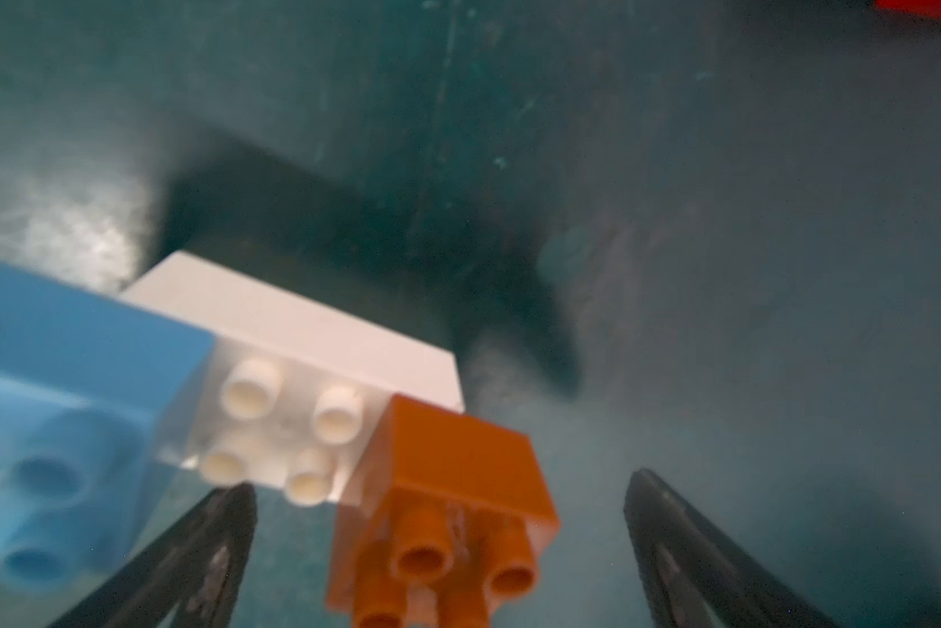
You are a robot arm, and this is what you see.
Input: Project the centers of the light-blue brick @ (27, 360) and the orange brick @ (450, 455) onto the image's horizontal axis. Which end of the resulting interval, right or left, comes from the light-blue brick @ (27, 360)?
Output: left
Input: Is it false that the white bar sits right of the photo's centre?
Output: yes
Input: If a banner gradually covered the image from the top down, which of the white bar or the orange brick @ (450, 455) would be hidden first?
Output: the white bar
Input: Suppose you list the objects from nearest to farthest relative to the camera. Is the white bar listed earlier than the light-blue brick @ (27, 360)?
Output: no
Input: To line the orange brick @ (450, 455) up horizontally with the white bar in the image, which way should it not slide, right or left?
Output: right
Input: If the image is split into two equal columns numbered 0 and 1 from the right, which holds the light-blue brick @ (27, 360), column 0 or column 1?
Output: column 1
